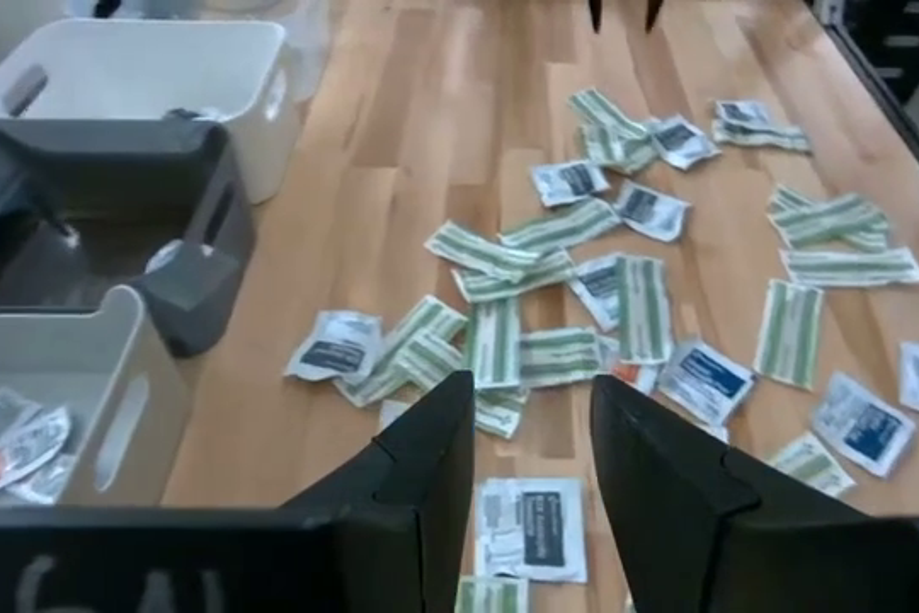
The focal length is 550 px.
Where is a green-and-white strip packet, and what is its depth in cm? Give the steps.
Pixel: (645, 332)
Endpoints: (620, 310), (669, 308)
Apparent size = sqrt((669 - 620)^2 + (310 - 308)^2) = 49 px
Real size: about 3.3 cm
Distance from the camera = focal length * real size / apparent size = 550 * 3.3 / 49 = 37.0 cm
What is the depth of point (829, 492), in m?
0.29
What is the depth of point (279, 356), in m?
0.34
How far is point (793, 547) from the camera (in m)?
0.05
